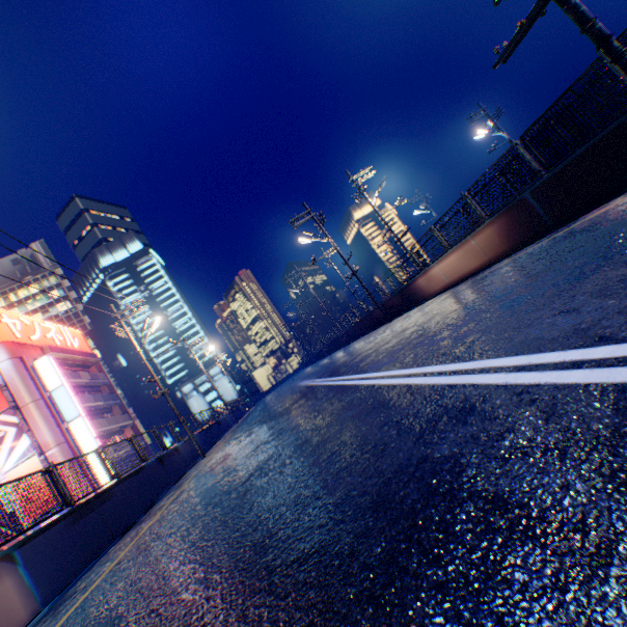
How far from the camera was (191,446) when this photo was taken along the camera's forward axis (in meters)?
18.6

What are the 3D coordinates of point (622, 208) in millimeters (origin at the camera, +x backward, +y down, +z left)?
(-5817, -1859, -5450)

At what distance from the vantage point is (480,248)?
11878mm

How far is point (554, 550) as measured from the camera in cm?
111

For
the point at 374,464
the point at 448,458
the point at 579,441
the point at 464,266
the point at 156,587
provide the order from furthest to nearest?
the point at 464,266
the point at 156,587
the point at 374,464
the point at 448,458
the point at 579,441

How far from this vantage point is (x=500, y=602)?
1.07 meters

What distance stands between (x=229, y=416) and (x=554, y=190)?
32953 millimetres

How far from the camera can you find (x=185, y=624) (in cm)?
230

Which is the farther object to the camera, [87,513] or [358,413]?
[87,513]

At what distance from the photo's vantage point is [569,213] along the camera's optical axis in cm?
857

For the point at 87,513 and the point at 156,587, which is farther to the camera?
the point at 87,513

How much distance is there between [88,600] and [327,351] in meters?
40.9

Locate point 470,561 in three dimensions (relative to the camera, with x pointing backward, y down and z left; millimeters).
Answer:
(-1285, 942, -599)

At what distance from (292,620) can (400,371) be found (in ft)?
13.3

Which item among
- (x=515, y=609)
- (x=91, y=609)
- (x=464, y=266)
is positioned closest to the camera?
(x=515, y=609)

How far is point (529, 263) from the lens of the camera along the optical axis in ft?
22.5

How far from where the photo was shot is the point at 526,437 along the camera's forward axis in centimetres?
174

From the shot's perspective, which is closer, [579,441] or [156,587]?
[579,441]

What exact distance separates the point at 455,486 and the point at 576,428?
64 cm

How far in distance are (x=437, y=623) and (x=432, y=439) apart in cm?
135

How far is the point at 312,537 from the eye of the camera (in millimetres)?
2252

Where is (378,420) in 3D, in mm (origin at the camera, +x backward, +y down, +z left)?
(-3677, 1180, -715)

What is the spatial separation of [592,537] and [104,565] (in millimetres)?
8703
